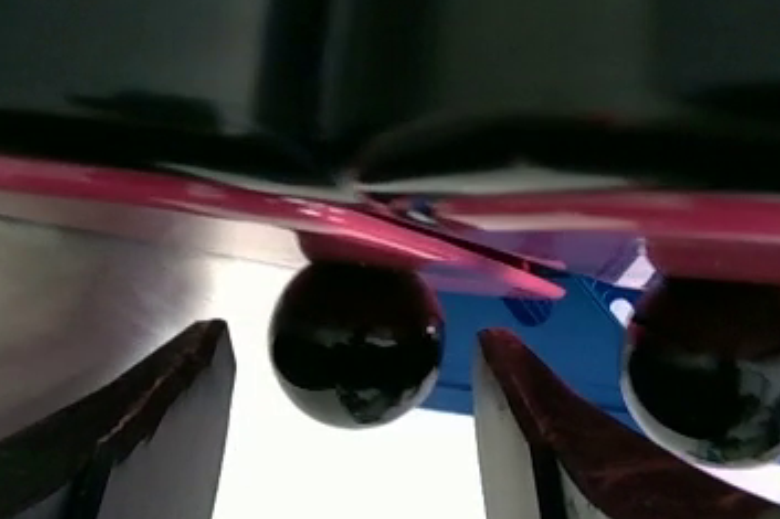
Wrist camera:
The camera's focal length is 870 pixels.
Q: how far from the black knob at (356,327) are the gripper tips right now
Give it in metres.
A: roughly 0.010 metres
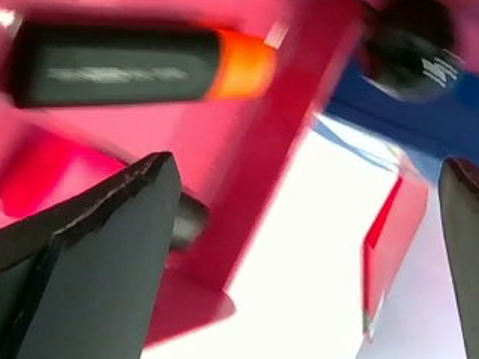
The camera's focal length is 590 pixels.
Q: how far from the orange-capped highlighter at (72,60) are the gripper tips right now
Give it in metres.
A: roughly 0.068 metres
